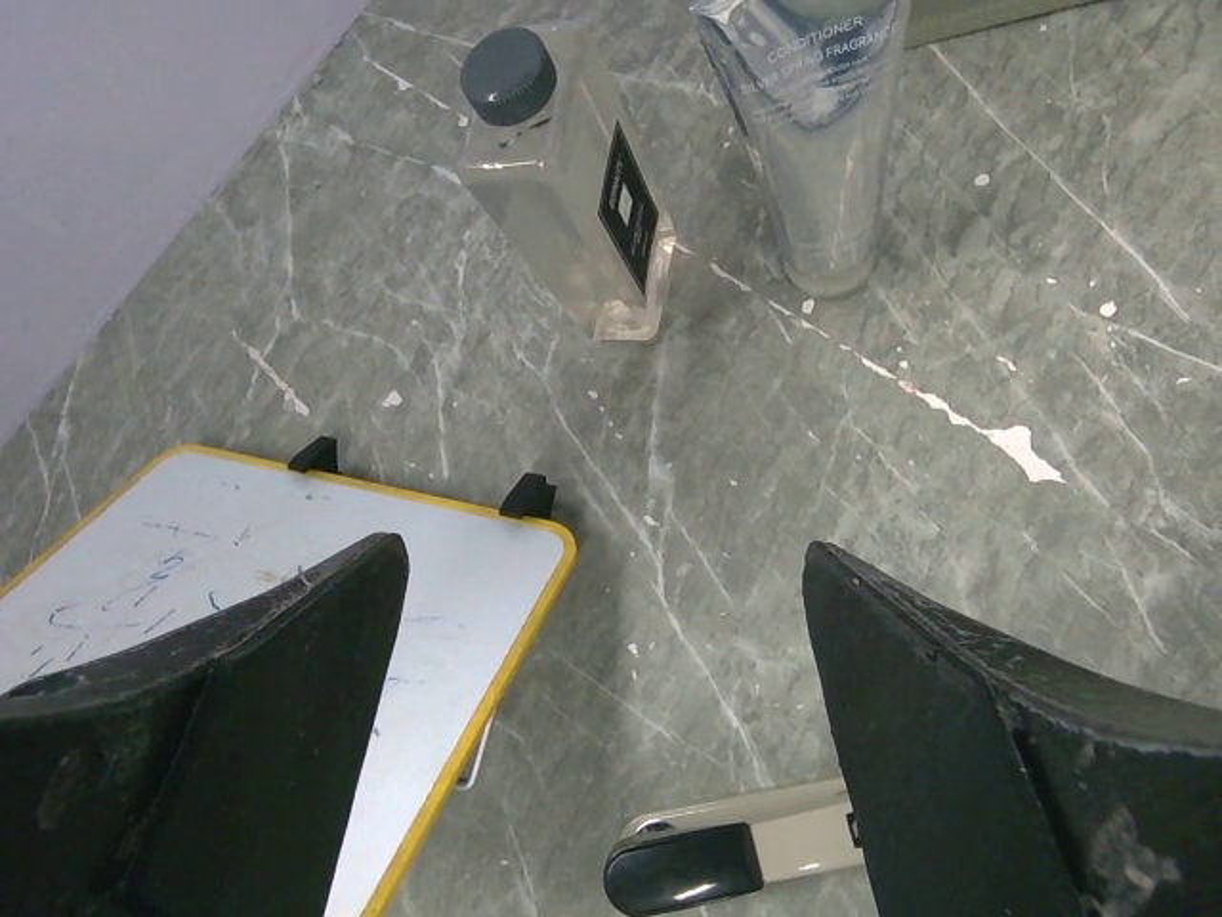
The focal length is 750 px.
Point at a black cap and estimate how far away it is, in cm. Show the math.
Pixel: (506, 77)
Edge pixels: (471, 100), (546, 52)
Size in the image = sqrt((546 - 471)^2 + (100 - 52)^2) = 89 px
Real size ≈ 3.3 cm
Depth = focal length * real size / size in the image = 750 * 3.3 / 89 = 27.8 cm
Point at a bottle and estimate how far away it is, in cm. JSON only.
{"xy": [554, 170], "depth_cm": 29.2}
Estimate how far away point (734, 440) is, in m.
0.399
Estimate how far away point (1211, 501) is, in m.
0.324
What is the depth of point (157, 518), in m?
0.433
